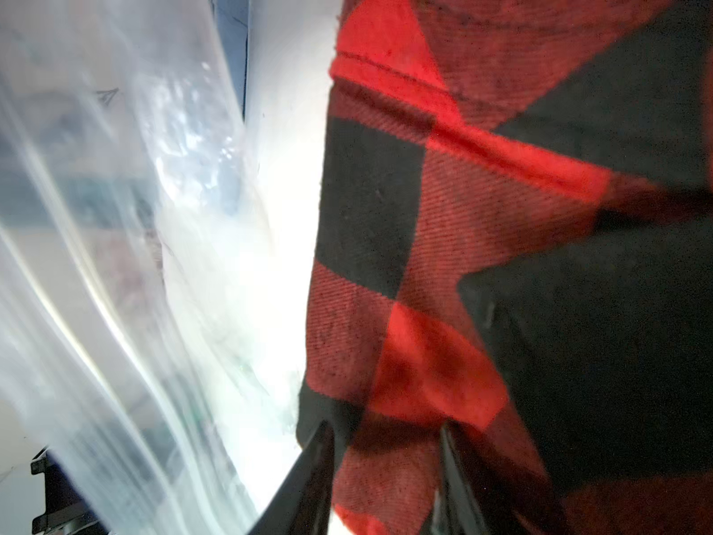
[request] distance from the point at column 511, row 146 to the point at column 285, row 508 (inches)? Reply in plain English.
[reply] Around 3.4 in, point to point.
[request] what is distance between the point at column 295, row 508 and the point at column 436, row 26
I need it in inches. Reply in plain English.
[reply] It comes to 4.0 in.
[request] Work out whether the point at column 712, row 61 or the point at column 285, row 508 is the more distant one. Reply in plain English.
[reply] The point at column 285, row 508 is the more distant one.
[request] Please report the distance between the lens and the point at column 295, row 508. I need it in inches. Reply in plain English.
[reply] Roughly 2.5 in.
